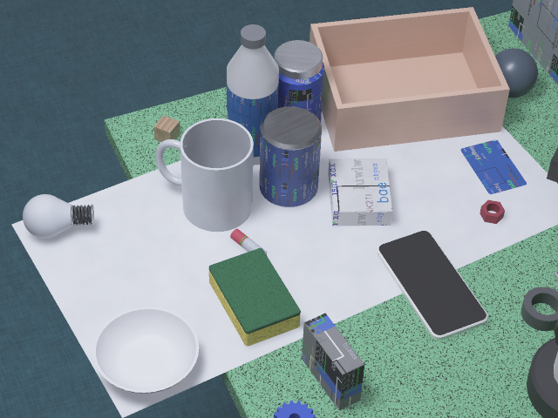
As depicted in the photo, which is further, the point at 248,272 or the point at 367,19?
the point at 367,19

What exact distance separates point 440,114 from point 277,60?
22.6cm

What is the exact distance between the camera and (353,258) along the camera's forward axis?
1.604 metres

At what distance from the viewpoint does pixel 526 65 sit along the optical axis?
175.5 centimetres

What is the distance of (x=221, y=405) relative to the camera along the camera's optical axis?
236.4 centimetres

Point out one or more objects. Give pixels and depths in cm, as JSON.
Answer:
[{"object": "card", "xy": [493, 166], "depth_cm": 171.2}, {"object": "mug", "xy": [214, 187], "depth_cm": 156.9}]

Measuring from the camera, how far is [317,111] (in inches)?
67.23

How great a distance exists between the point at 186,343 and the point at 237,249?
0.534 ft

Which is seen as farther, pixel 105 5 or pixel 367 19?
pixel 105 5

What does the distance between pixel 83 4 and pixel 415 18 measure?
1.471 metres

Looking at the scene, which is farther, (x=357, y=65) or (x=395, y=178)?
(x=357, y=65)

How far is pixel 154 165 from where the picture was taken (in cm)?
170.1

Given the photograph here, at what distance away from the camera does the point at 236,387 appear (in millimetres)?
1474

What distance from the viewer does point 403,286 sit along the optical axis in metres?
1.566

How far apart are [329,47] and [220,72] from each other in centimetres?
117.0

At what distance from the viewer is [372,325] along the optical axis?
1.537 m

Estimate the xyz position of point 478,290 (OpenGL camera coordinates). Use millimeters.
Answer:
(236, -96, -1576)

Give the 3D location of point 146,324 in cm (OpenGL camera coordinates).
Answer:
(-15.1, -13.1, -151.3)
